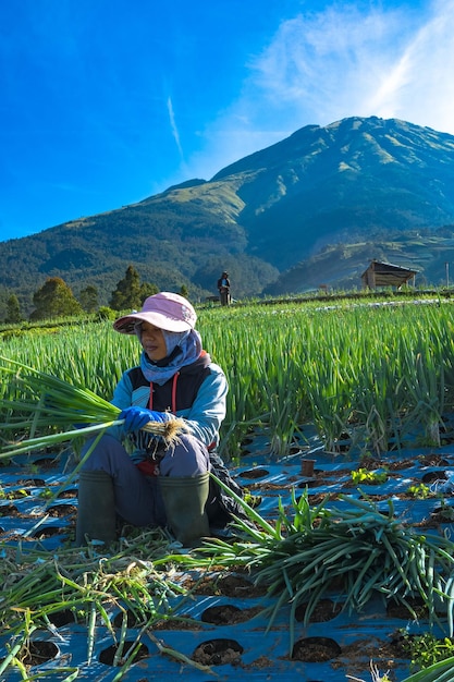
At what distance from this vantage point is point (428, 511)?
204 centimetres

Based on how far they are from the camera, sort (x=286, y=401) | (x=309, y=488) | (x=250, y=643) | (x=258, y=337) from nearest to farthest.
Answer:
1. (x=250, y=643)
2. (x=309, y=488)
3. (x=286, y=401)
4. (x=258, y=337)

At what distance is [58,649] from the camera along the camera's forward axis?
140 cm

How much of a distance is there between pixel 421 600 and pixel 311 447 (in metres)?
1.60

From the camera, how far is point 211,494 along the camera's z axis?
2.04 m

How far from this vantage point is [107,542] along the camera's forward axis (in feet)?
6.49

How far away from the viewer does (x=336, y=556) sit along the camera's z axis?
1.48 m

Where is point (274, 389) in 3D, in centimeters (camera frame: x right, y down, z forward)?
(23, 24, 314)

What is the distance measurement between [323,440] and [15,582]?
161cm

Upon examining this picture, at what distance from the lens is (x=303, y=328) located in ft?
14.9

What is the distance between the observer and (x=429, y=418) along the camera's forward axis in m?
2.86

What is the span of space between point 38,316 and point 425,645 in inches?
1119

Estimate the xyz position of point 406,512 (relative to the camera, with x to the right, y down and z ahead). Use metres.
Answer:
(0.57, 0.54, 2.05)

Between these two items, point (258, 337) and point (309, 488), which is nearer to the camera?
point (309, 488)

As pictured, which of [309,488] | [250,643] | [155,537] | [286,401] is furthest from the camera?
[286,401]

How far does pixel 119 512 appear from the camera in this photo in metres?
2.05

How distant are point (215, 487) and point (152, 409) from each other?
1.12 ft

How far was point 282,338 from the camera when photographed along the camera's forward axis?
12.7ft

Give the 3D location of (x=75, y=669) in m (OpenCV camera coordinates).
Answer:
(-0.30, 0.66, 1.29)

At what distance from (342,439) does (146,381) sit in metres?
1.30

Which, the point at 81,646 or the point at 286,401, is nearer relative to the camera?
the point at 81,646

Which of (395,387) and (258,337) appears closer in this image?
(395,387)

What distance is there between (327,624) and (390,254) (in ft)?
226
